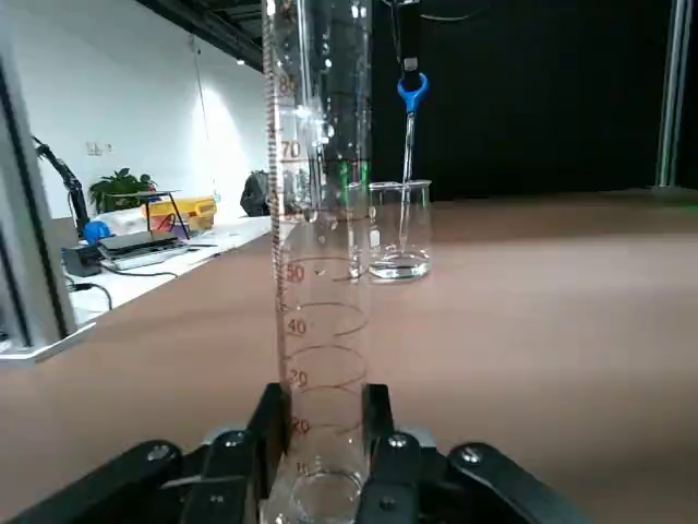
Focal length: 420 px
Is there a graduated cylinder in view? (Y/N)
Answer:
Y
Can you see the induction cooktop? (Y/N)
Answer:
N
